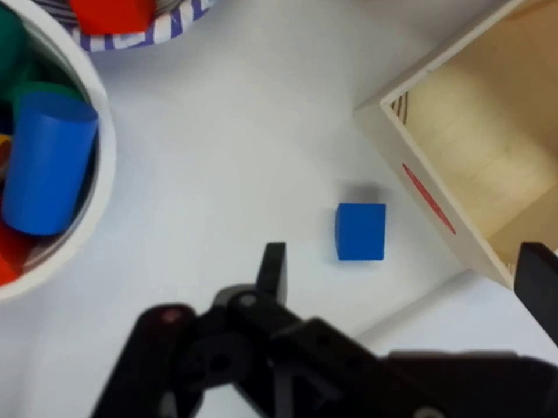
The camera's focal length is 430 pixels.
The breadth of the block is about 1.2 inches.
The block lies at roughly 10.5 inches from the camera.
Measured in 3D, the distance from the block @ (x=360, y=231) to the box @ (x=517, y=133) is 5.1 inches.
